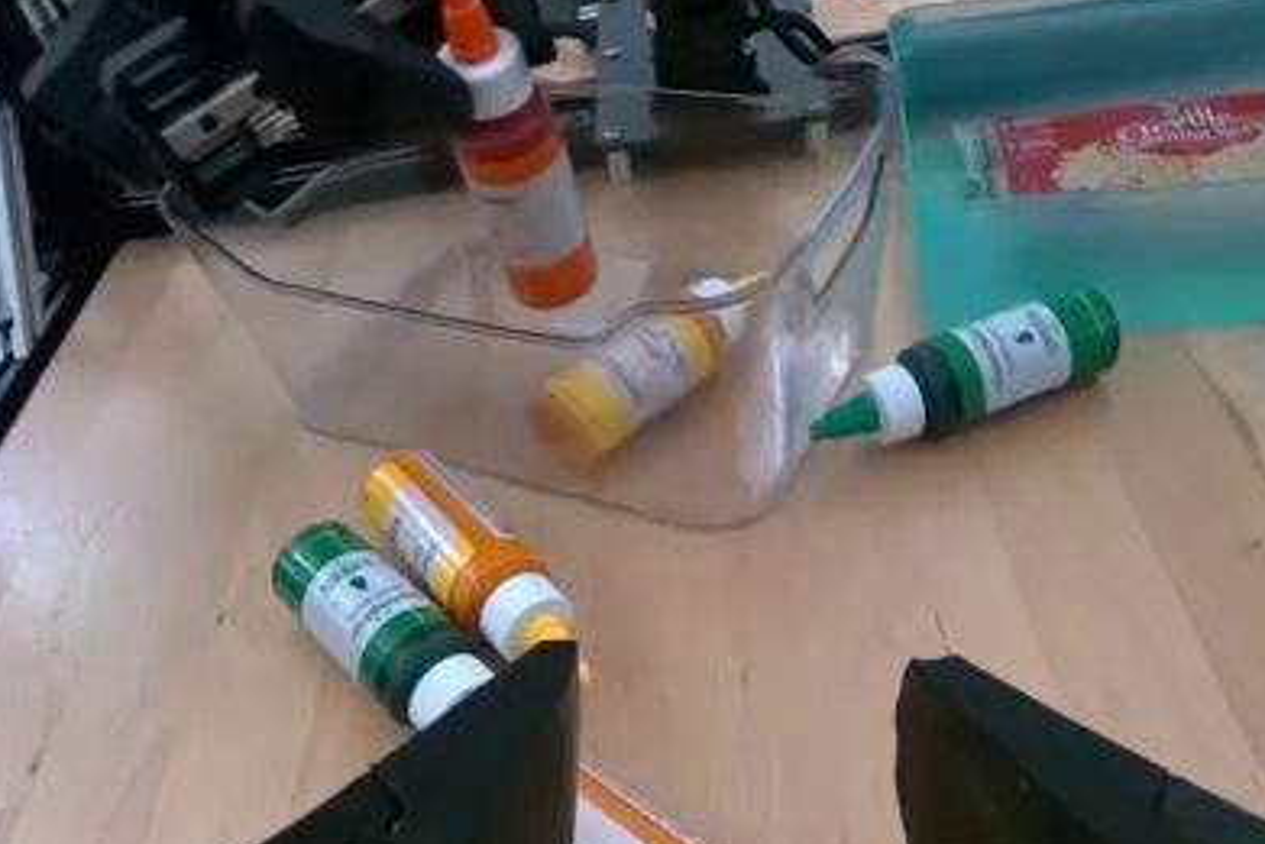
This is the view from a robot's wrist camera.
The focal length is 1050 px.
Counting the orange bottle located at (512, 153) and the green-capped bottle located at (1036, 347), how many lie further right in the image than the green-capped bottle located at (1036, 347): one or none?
none
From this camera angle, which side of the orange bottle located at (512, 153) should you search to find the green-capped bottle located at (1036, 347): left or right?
right
